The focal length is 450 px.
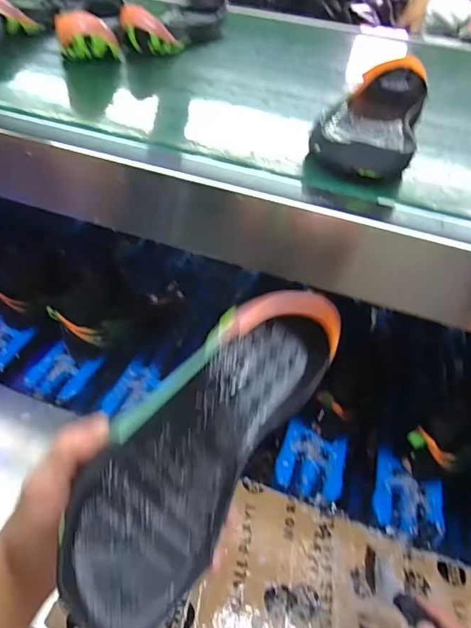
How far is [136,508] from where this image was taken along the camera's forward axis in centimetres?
28.9

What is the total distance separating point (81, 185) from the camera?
934 millimetres

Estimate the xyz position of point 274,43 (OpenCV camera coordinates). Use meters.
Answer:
(0.065, -0.450, 0.743)

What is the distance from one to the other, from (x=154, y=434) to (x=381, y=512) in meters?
0.454

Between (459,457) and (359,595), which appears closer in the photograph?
(359,595)

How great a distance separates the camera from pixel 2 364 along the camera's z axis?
0.739 metres

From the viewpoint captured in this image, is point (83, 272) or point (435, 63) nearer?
point (83, 272)

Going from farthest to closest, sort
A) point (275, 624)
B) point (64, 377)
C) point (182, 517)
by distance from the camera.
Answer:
point (64, 377) > point (275, 624) > point (182, 517)

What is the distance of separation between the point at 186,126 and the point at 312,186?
209 mm

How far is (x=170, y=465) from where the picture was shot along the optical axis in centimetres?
30.5

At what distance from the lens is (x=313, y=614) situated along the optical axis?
502 mm

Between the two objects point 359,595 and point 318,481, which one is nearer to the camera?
point 359,595

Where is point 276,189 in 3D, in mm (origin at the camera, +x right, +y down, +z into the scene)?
(37, -112, 404)

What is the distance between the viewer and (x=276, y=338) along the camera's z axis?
1.146 feet

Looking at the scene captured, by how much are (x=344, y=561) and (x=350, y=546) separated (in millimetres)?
20

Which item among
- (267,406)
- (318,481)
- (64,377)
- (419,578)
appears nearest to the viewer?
(267,406)

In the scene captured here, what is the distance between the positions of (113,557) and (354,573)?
369 millimetres

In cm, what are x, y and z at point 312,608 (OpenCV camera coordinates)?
(8.4, 32.3, 50.6)

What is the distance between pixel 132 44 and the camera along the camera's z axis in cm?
62.5

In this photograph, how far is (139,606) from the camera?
0.265 meters

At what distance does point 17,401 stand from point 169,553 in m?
0.456

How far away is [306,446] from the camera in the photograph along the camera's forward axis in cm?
69.0

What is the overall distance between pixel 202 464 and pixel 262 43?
694mm
